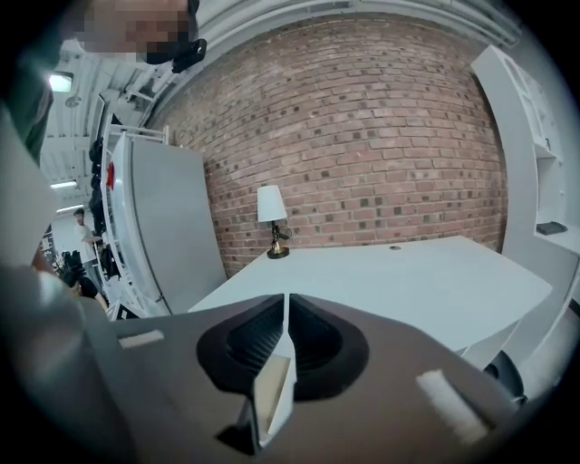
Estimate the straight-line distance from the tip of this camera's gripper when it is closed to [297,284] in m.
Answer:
0.402

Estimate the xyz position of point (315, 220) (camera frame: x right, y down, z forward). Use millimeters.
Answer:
(158, -30, 758)

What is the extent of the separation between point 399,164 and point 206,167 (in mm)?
1273

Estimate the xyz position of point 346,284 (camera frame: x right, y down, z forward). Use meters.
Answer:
(0.198, 0.196, 0.420)

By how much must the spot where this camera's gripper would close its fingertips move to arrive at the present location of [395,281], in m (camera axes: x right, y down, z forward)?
(0.360, 0.128, 0.256)

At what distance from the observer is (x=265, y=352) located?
0.077 m

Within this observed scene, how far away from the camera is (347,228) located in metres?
0.711

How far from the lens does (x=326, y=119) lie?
615 mm

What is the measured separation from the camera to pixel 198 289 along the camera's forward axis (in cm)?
74.9

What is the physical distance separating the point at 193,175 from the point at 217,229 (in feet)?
1.449

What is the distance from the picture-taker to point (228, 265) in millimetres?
1057

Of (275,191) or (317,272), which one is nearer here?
(317,272)

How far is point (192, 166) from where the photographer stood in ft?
2.511

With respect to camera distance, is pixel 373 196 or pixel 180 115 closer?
pixel 373 196

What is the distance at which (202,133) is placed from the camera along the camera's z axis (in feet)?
2.888

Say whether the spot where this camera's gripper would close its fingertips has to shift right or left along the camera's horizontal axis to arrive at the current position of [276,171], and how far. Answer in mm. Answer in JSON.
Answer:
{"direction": "left", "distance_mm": 56}

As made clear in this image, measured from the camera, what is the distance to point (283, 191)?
78.2 cm

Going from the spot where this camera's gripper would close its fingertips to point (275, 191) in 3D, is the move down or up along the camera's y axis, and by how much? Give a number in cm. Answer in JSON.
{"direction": "up", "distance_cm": 22.7}

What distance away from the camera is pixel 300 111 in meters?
0.643

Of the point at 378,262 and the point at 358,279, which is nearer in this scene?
the point at 358,279

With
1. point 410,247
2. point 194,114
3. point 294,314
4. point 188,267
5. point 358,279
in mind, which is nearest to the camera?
point 294,314

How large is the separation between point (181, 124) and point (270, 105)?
0.984 metres

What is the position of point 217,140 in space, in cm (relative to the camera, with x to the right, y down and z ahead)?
(-51.1, -63.2, 84.7)

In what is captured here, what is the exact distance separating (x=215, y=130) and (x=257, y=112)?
0.375 meters

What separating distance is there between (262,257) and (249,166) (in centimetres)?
57.3

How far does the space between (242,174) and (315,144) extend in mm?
491

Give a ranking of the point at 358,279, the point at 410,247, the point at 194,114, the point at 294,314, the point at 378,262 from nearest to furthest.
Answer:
1. the point at 294,314
2. the point at 358,279
3. the point at 378,262
4. the point at 410,247
5. the point at 194,114
